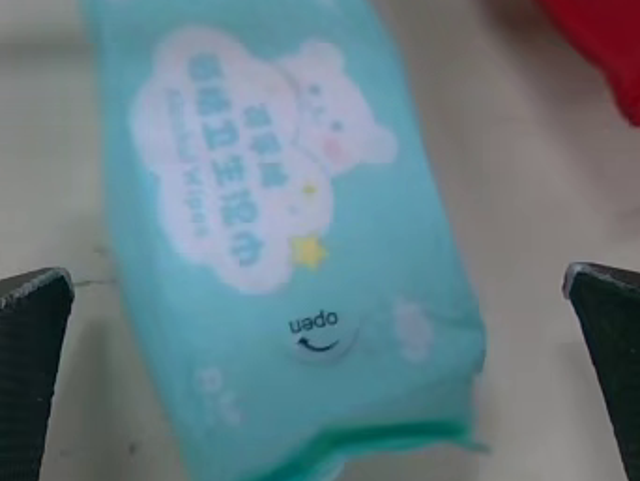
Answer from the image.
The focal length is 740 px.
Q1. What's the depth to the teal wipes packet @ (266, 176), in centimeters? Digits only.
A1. 10.0

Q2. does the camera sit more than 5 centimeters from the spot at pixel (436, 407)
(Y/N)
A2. Y.

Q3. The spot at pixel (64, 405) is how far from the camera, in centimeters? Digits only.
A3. 10.1

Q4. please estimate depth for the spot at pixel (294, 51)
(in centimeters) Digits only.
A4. 11.0

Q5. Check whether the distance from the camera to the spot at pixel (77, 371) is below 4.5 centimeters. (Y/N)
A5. N.

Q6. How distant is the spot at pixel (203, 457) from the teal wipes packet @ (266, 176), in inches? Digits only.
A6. 1.5

